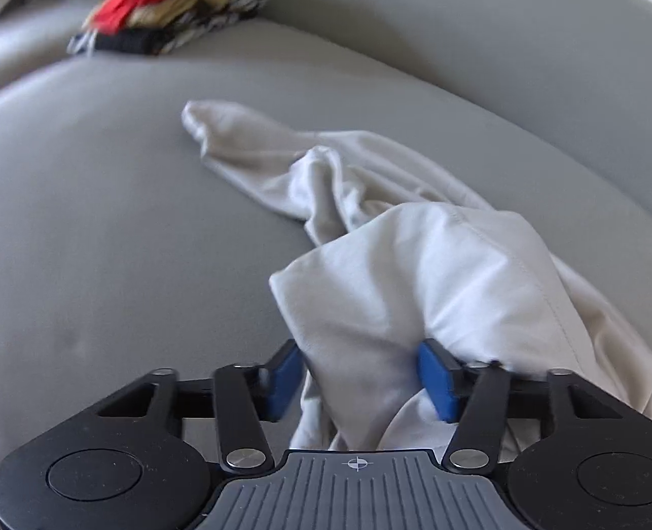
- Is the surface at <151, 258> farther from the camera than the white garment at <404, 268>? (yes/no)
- Yes.
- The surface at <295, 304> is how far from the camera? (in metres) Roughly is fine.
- Looks like 0.14 metres.
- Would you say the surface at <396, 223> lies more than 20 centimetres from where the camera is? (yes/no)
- No.
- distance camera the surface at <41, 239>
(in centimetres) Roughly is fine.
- 21 centimetres.
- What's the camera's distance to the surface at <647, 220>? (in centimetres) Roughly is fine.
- 29 centimetres.
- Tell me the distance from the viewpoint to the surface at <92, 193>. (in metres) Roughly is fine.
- Its depth is about 0.24 metres.
